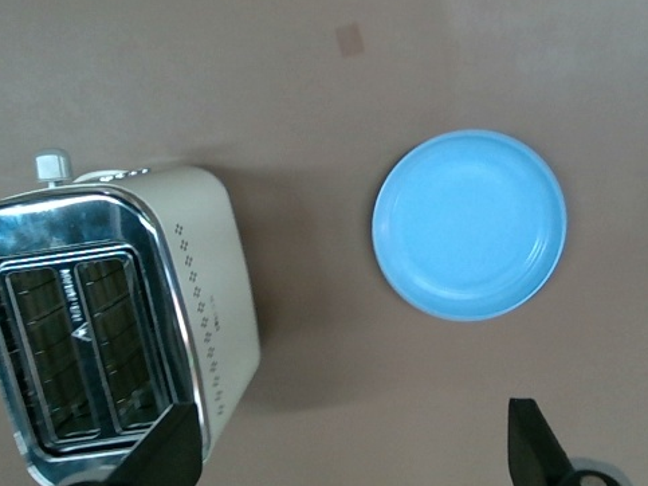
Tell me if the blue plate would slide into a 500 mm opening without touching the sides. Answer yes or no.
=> yes
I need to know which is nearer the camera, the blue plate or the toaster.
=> the toaster
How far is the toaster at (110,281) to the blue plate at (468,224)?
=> 338 mm
